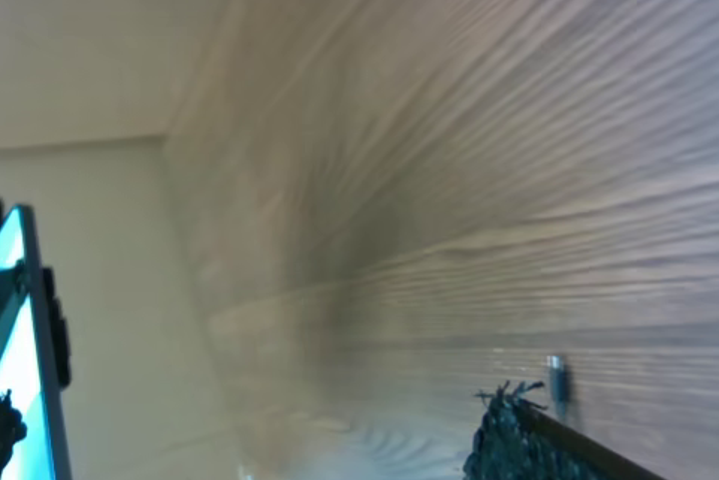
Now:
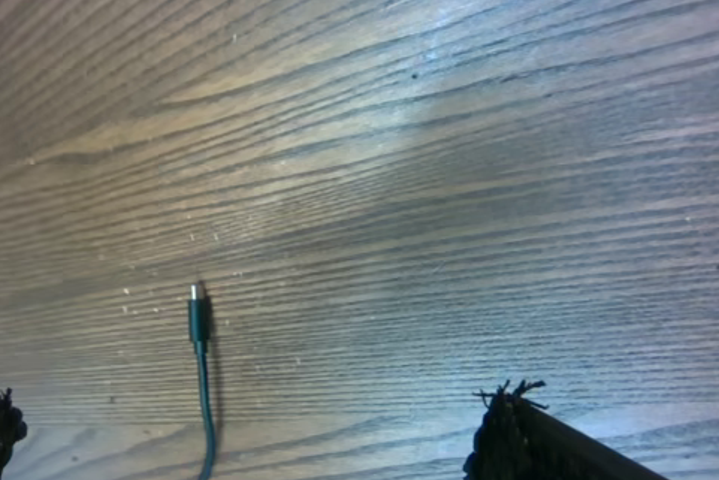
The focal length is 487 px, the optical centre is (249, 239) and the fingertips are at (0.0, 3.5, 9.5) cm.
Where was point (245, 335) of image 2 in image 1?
[604, 405]
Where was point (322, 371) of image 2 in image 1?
[684, 453]
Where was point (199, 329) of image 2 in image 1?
[560, 392]
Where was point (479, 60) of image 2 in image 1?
out of view
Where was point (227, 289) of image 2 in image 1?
[586, 363]
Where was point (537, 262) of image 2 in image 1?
out of view
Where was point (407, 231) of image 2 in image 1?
out of view
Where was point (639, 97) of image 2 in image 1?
out of view
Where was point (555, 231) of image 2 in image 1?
out of view
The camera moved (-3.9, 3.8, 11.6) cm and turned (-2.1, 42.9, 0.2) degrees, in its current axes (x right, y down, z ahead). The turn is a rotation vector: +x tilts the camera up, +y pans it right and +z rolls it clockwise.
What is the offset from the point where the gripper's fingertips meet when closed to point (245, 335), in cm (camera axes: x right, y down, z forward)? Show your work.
Match in image 1: (604, 405)
Lens distortion: too large to triangulate
Depth by eye ≈ 23.7 cm
Right of the camera = (x − centre x) × depth ÷ focal length = (245 − 249) × 23.7 ÷ 487 = -0.2 cm
Down from the camera = (y − centre y) × depth ÷ focal length = (335 − 239) × 23.7 ÷ 487 = 4.7 cm
Offset = (right, down, depth) − fingertips = (-0.2, 4.7, 23.7) − (0.0, 3.5, 9.5) = (-0.2, 1.2, 14.2) cm
If I closed now, would that point be between the fingertips? no
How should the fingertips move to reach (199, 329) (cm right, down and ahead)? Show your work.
Match in image 1: (560, 392)
Lens distortion: small, but the shift is too small to rely on once the turn is undone
Depth by eye ≈ 23.9 cm
Right of the camera = (x − centre x) × depth ÷ focal length = (199 − 249) × 23.9 ÷ 487 = -2.5 cm
Down from the camera = (y − centre y) × depth ÷ focal length = (329 − 239) × 23.9 ÷ 487 = 4.4 cm
Offset = (right, down, depth) − fingertips = (-2.5, 4.4, 23.9) − (0.0, 3.5, 9.5) = (-2.5, 0.9, 14.4) cm
If I closed now, would that point be between the fingertips? no
